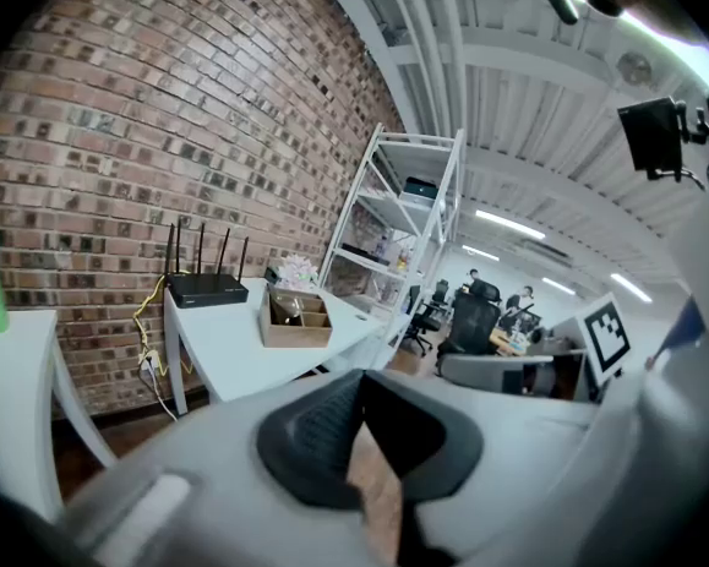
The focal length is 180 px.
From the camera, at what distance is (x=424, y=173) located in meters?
1.31

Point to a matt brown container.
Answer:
(295, 323)

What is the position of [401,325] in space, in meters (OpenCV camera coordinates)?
(0.392, 0.353, 1.511)

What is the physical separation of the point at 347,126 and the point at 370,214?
29.85 inches

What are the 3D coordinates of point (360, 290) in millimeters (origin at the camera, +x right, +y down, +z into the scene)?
(68, 82, 2029)

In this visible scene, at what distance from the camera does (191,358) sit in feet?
1.07

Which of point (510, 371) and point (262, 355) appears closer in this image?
point (510, 371)

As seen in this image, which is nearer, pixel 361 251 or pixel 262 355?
pixel 262 355

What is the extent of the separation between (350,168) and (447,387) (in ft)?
4.33

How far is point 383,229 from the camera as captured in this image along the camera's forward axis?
189.8cm

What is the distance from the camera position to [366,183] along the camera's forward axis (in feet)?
4.32

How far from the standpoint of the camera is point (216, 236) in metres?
0.63

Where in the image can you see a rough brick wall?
[141,126]

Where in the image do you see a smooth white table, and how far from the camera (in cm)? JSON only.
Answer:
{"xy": [218, 339], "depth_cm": 38.5}

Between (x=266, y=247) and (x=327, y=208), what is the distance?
46.8cm

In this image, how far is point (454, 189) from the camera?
1.29 metres

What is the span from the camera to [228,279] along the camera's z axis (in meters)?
0.62

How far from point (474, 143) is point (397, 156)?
1559 mm

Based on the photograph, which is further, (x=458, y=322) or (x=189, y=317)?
(x=458, y=322)

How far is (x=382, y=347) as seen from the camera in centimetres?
106.5
